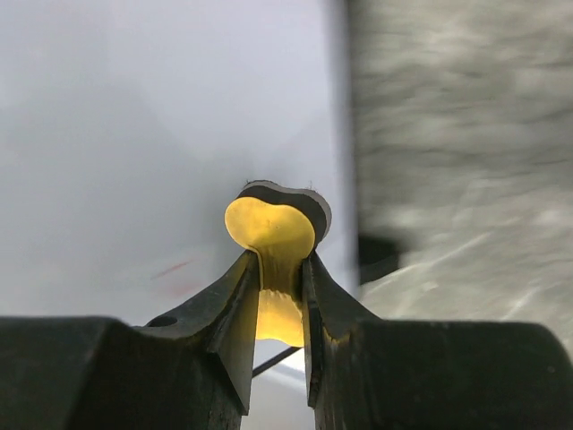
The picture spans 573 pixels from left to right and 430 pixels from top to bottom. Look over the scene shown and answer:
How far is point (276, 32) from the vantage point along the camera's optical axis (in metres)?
0.136

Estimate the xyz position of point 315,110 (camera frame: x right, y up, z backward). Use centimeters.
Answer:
(1.0, 4.5, -15.6)

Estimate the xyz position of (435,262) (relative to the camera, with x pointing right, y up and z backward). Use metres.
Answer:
(0.083, -0.028, -0.204)

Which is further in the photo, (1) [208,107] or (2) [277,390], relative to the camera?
(2) [277,390]

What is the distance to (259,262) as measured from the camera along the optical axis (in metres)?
0.134

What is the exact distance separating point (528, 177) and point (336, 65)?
9.9 cm

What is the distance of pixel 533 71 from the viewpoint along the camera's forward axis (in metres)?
0.135

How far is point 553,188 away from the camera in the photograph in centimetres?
15.3

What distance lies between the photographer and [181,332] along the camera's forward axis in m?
0.064

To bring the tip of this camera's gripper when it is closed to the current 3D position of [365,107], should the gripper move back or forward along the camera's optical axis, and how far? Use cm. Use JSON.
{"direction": "forward", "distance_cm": 2.6}

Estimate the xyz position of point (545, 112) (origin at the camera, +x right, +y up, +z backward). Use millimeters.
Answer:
(102, 41, -140)

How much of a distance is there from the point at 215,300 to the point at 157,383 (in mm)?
40

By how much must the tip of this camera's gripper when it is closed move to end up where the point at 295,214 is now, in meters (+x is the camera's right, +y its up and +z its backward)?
(0.006, 0.018, 0.030)

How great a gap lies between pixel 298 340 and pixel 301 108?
0.098 metres

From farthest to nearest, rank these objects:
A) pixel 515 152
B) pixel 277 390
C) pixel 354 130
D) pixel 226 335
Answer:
1. pixel 277 390
2. pixel 354 130
3. pixel 515 152
4. pixel 226 335

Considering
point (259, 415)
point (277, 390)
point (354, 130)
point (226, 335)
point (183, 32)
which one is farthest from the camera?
point (259, 415)

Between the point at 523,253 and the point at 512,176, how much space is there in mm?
44

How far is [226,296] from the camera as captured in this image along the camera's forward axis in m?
0.094

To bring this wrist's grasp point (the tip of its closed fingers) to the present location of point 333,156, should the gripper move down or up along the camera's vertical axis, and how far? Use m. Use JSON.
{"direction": "up", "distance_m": 0.046}

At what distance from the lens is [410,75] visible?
15.7 cm

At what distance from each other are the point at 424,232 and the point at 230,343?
0.143 metres

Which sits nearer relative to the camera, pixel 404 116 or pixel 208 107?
pixel 208 107

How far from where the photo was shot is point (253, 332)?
0.451 feet

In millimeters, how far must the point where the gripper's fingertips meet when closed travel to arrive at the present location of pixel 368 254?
73

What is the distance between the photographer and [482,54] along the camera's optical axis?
5.51 inches

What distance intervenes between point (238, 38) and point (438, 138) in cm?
10.0

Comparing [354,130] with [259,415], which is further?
[259,415]
